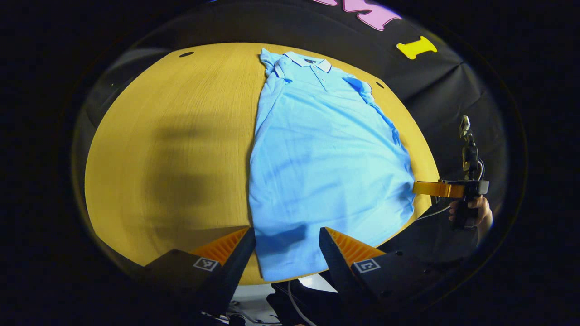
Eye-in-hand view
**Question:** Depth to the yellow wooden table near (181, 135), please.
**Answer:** The yellow wooden table near (181, 135) is at a depth of 0.155 metres.

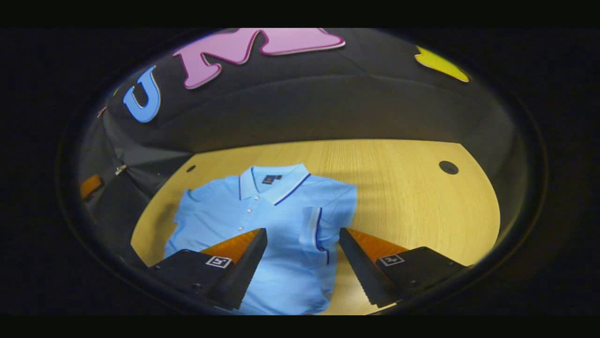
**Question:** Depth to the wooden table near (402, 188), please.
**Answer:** The wooden table near (402, 188) is at a depth of 0.253 metres.

